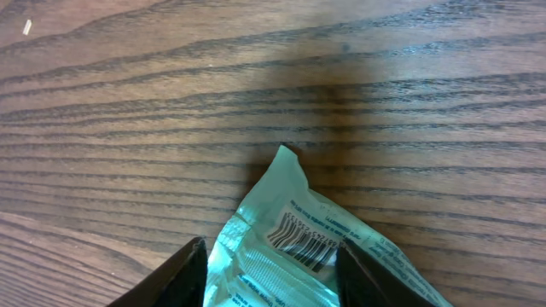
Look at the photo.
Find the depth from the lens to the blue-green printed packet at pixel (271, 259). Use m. 0.102
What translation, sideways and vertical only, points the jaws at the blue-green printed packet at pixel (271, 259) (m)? 0.001 to the right and 0.008 down
